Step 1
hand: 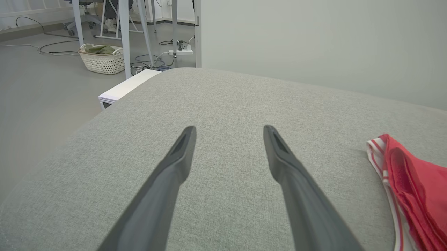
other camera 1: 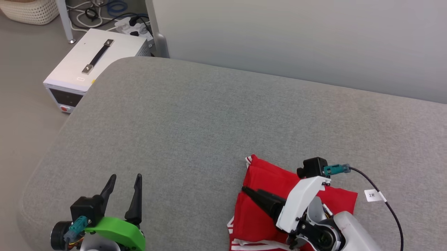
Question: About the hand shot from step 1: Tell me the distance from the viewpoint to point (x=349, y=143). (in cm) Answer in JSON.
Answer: {"value_cm": 26.8}

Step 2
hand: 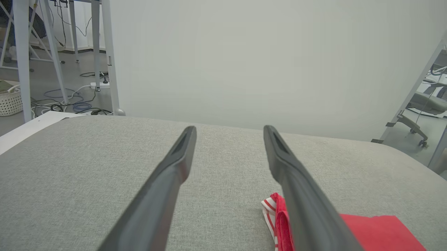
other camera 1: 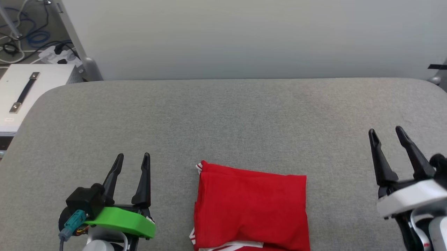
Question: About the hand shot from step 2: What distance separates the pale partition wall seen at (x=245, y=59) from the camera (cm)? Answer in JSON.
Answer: {"value_cm": 61.1}

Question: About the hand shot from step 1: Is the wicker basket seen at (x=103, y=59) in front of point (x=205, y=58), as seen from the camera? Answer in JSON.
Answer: {"value": false}

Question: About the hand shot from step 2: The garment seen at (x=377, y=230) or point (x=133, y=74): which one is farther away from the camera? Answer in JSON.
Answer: {"value": "point (x=133, y=74)"}

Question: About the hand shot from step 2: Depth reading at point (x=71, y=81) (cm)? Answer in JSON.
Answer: {"value_cm": 150.5}

